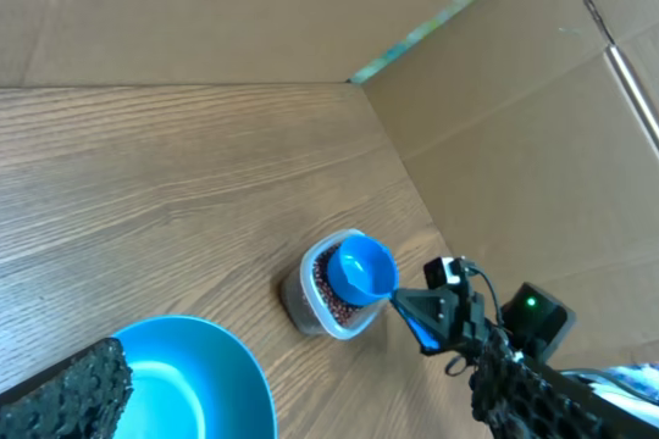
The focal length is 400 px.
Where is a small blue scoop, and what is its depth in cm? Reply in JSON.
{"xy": [361, 264], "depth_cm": 54.1}
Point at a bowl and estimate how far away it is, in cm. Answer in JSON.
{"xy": [201, 398], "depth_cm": 34.4}
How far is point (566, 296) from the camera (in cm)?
83.4
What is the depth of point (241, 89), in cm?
62.8
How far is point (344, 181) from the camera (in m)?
0.739
